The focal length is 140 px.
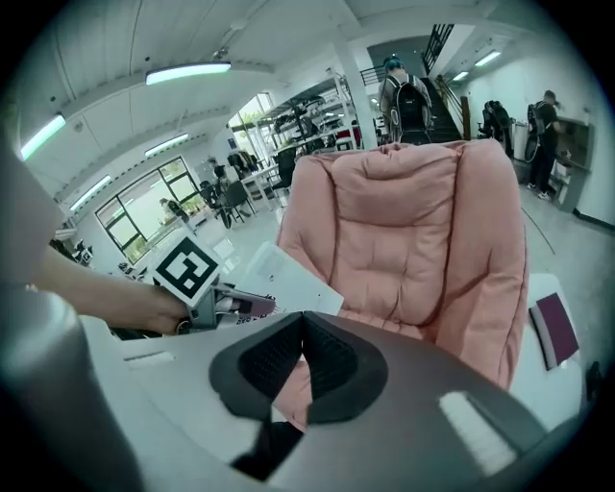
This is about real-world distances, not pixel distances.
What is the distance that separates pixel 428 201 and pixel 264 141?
351.8 centimetres

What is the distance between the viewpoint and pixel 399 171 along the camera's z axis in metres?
0.318

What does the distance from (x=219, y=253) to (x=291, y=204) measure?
241.1 cm

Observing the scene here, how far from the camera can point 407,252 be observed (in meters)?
0.365

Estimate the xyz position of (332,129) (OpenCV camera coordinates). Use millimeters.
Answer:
(431, -1811, 1977)

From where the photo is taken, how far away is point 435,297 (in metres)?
0.306

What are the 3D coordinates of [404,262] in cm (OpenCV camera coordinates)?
(28.6, 5.9, 37.3)

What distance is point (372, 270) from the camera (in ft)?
1.429

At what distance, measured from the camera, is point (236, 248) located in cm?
226.7

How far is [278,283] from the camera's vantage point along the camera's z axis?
250 millimetres

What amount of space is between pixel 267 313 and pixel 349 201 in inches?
14.66

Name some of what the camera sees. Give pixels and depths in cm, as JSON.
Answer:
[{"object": "white book", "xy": [283, 278], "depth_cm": 25.7}]

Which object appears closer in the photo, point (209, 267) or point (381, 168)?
point (209, 267)

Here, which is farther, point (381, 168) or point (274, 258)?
point (381, 168)

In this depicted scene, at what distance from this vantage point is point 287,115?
215.6 centimetres

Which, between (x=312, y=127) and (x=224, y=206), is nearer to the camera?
(x=312, y=127)

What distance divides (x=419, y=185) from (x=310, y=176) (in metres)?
0.322

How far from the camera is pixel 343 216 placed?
0.458 m
